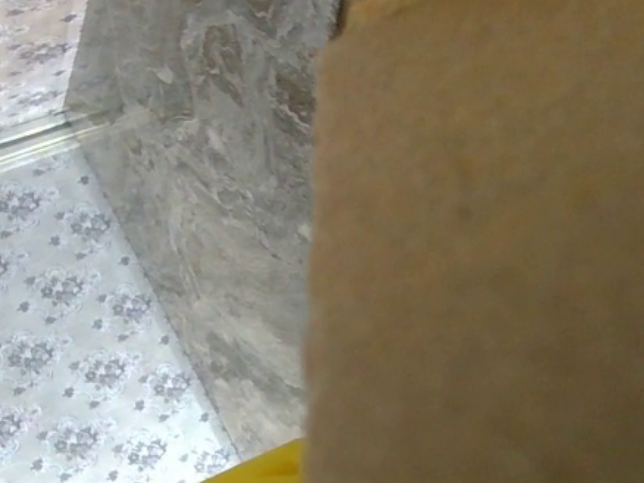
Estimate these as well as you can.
In camera coordinates, pixel (260, 231) has a depth of 40.6cm.
distance from pixel (37, 94) to pixel (260, 231) is roughly 38.0cm
The nearer to the camera, of pixel (221, 346) and pixel (99, 433), is pixel (221, 346).
Relative to the camera, pixel (246, 377) sits at a depth of 58.1cm.
From where the picture was taken, pixel (37, 94) is about 62.8cm away.
